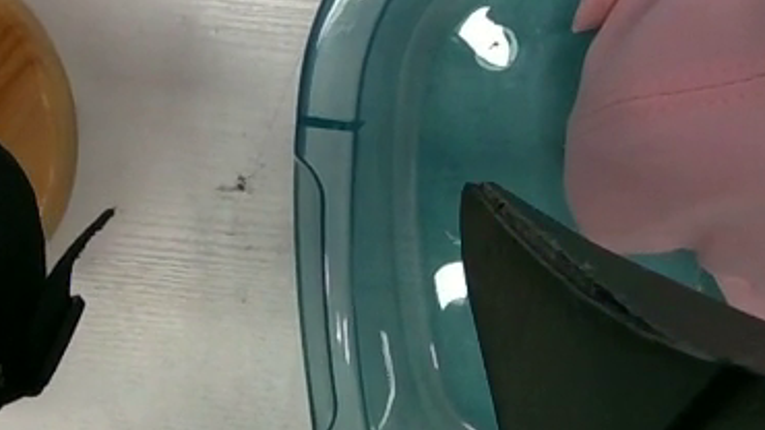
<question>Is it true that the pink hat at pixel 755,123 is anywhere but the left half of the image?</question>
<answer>Yes.</answer>
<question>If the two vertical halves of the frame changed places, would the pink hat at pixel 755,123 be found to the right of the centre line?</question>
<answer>No.</answer>
